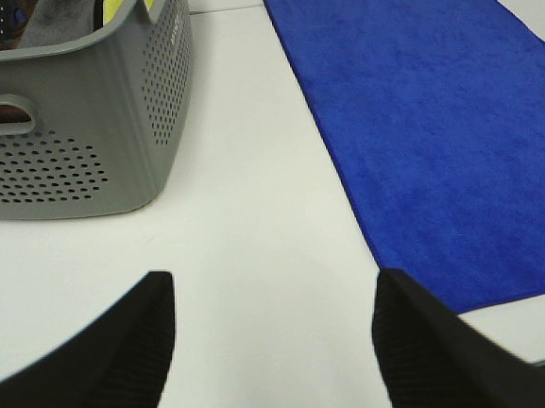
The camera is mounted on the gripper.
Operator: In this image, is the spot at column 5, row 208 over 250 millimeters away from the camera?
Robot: Yes.
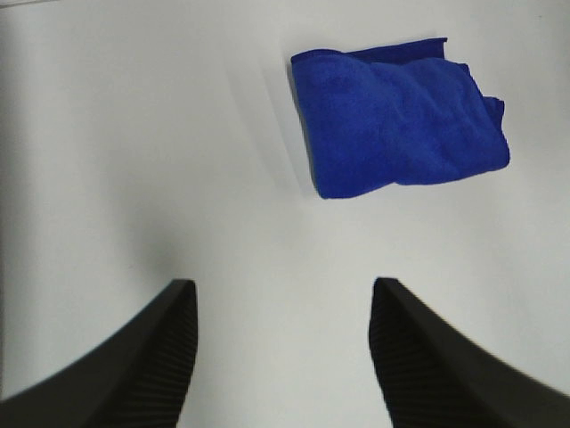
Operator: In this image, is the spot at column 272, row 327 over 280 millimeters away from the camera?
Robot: Yes.
